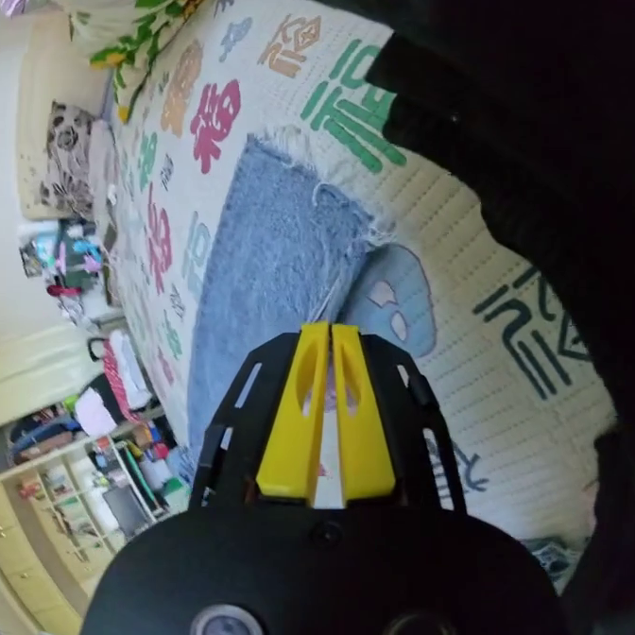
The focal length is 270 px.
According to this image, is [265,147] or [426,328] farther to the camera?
[265,147]

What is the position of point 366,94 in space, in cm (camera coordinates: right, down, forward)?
(2.7, -13.5, 12.8)

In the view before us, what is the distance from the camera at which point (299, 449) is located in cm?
6.6

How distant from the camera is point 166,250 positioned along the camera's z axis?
1.254 ft

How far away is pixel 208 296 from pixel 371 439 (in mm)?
277

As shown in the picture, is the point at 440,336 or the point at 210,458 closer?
the point at 210,458

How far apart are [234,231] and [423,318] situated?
0.607 feet

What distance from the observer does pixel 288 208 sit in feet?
0.61

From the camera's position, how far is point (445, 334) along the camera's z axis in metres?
0.13

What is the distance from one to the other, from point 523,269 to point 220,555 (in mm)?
147

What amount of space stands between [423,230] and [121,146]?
93.6 centimetres

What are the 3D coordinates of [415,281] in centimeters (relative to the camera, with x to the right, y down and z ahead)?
(5.2, -2.0, 13.7)

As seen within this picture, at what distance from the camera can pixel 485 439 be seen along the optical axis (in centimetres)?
12.5

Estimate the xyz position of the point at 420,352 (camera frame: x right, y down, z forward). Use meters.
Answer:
(0.058, 0.020, 0.144)

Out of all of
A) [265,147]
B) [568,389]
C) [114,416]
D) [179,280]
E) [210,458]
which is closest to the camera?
[210,458]

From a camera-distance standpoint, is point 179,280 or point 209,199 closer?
point 209,199

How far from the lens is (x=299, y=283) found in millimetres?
195

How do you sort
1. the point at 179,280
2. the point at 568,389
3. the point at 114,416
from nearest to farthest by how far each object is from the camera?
the point at 568,389 → the point at 179,280 → the point at 114,416

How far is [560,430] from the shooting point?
0.310 ft

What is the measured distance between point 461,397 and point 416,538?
110mm

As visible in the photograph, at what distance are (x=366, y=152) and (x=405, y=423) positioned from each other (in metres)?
0.14

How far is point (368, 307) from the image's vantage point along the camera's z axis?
161 mm

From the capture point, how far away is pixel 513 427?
0.371 feet
